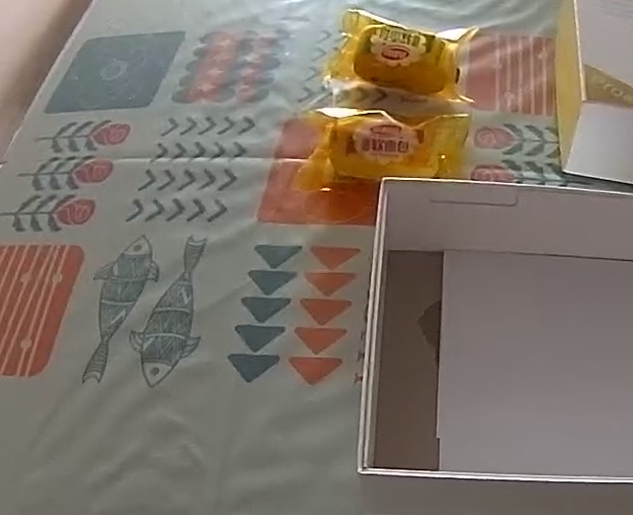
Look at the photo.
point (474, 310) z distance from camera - 42.3 cm
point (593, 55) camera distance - 46.2 cm
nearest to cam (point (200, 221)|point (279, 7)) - Point (200, 221)
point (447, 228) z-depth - 43.3 cm
